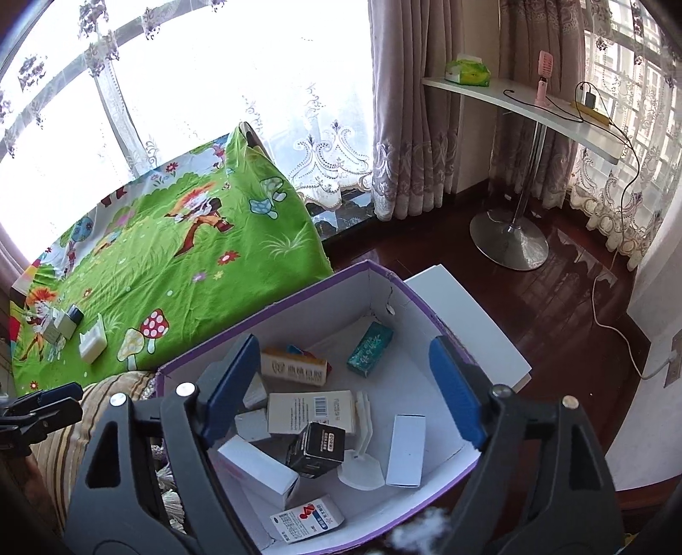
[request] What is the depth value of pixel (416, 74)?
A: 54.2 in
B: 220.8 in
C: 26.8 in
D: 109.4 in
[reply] C: 26.8 in
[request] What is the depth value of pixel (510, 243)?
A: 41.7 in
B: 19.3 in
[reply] A: 41.7 in
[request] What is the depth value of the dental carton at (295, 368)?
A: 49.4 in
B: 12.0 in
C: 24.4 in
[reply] B: 12.0 in
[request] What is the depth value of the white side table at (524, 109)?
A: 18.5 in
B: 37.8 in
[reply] A: 18.5 in
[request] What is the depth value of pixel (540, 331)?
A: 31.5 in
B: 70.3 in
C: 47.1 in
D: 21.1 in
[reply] A: 31.5 in
